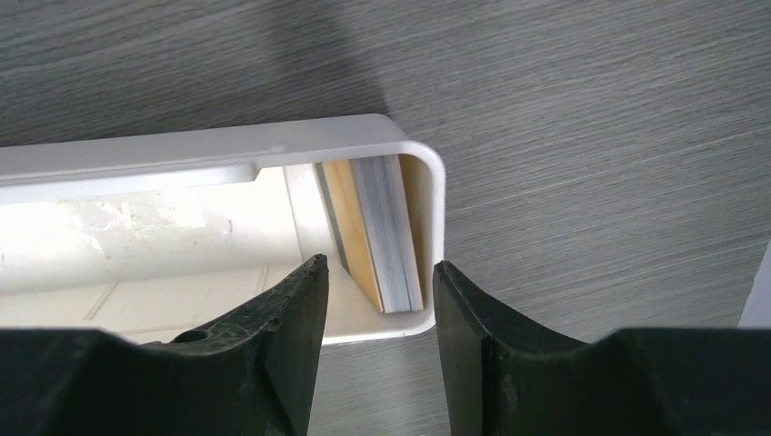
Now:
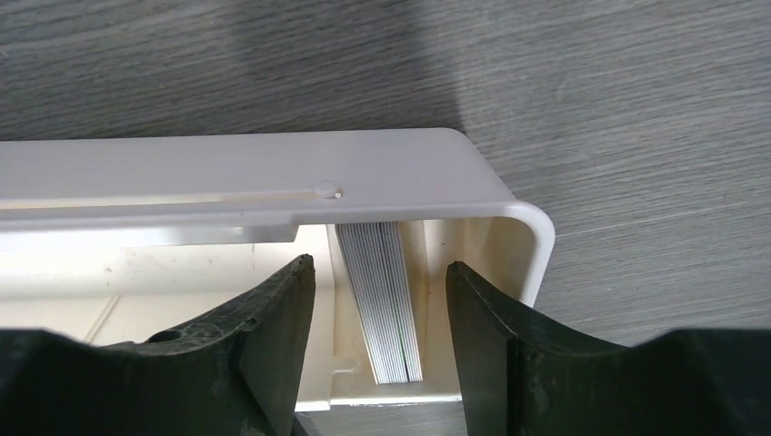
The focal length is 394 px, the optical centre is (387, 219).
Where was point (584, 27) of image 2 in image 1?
[442, 37]
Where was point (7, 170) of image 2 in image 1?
[5, 159]
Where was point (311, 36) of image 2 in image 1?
[242, 53]
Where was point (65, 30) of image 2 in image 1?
[55, 56]
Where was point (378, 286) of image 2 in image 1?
moved
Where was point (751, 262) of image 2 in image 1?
[629, 224]
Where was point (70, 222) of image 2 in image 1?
[56, 176]
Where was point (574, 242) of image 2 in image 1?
[478, 214]
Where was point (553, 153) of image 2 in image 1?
[442, 136]
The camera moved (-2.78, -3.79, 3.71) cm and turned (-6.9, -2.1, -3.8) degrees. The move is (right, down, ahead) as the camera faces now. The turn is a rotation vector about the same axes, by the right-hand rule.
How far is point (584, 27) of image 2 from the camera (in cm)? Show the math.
In image 1: (442, 37)
Lens distortion: small
Corrected for the turn = (442, 37) rotated by (6.9, 2.1, 3.8) degrees = (475, -21)
Disparity in x = 475 - 584 = -109 px
Pixels from centre = 475 - 387 = 88 px
Depth = (focal length * move right - pixels from centre * move ahead) / disparity = (394 * (-2.78) - 88 * 3.71) / (-109) = (-1095.32 - 326.48) / (-109) = -1421.8 / (-109) = 13.0 cm
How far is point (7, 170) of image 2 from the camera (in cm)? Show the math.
In image 1: (5, 159)
Lens distortion: small
Corrected for the turn = (5, 159) rotated by (6.9, 2.1, 3.8) degrees = (28, 87)
Disparity in y = 87 - 170 = -83 px
Pixels from centre = 87 - 219 = -132 px
Depth = (focal length * move down - pixels from centre * move ahead) / disparity = (394 * (-3.79) - (-132) * 3.71) / (-83) = (-1493.26 - (-489.72)) / (-83) = -1003.54 / (-83) = 12.1 cm
